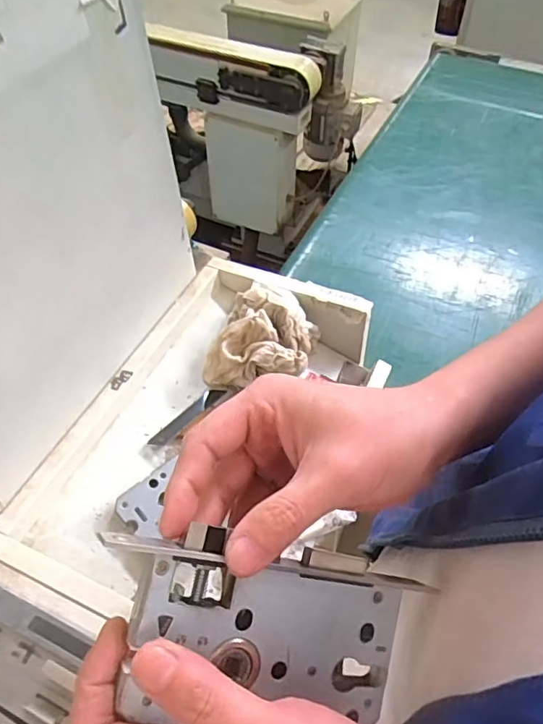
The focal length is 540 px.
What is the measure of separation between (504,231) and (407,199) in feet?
0.682

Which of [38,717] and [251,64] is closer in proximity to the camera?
[38,717]

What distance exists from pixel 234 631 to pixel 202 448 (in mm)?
80

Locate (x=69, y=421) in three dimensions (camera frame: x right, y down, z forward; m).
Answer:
(-0.187, 0.055, 0.502)

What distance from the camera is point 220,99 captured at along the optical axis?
5.465 feet

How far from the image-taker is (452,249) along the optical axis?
107.0 cm

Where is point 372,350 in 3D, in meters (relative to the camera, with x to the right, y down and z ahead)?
(0.170, -0.018, 0.914)

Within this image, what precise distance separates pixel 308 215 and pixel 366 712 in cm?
214.9

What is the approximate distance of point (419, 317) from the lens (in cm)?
95.7

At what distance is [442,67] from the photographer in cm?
157.9

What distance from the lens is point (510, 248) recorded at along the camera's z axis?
1.080m

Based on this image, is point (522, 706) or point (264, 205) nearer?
point (522, 706)

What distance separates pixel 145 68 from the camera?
458 millimetres

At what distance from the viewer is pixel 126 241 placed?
1.655 feet

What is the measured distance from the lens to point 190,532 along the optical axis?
0.753 ft

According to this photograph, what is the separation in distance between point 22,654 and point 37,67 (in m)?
0.403

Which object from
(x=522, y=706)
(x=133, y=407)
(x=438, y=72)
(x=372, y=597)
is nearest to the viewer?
(x=522, y=706)

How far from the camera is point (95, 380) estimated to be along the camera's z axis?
1.727 feet

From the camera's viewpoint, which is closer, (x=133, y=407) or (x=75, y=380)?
(x=75, y=380)

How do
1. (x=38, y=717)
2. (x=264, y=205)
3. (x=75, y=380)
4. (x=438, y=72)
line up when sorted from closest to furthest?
(x=38, y=717) → (x=75, y=380) → (x=438, y=72) → (x=264, y=205)

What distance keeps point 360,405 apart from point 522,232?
102.2cm

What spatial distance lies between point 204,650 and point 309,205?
2.141 m

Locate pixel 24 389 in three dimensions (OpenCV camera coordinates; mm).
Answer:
(-203, 23, 447)
